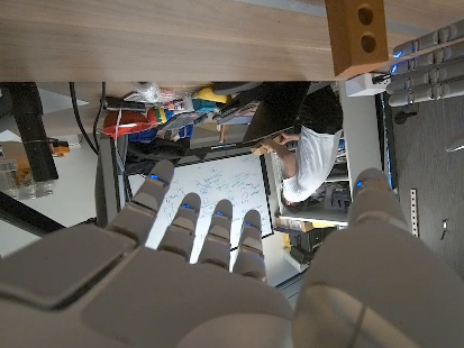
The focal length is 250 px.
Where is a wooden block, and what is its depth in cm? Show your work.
Location: (355, 11)
Endpoints: (330, 37), (385, 32)
Apparent span = √((385 - 330)² + (37 - 32)²) = 55 px
True span ≈ 6.3 cm
Depth = focal length × true span / apparent span = 250 × 6.3 / 55 = 28.6 cm
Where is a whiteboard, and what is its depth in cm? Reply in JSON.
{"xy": [226, 179], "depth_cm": 206.0}
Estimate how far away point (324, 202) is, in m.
2.157
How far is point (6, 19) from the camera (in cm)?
25.4
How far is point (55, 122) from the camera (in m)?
0.839
